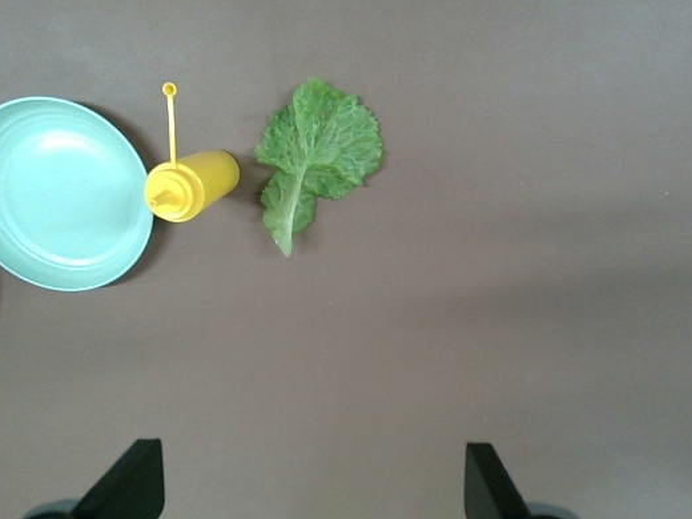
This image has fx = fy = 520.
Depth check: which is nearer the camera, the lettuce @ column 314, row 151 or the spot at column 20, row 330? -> lettuce @ column 314, row 151
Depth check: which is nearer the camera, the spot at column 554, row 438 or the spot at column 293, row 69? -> spot at column 293, row 69
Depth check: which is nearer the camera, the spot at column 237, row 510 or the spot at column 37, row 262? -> spot at column 37, row 262
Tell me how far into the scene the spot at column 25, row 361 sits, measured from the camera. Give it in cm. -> 60.5
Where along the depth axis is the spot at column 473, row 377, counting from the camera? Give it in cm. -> 60.3
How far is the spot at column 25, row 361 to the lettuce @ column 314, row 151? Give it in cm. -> 42.4
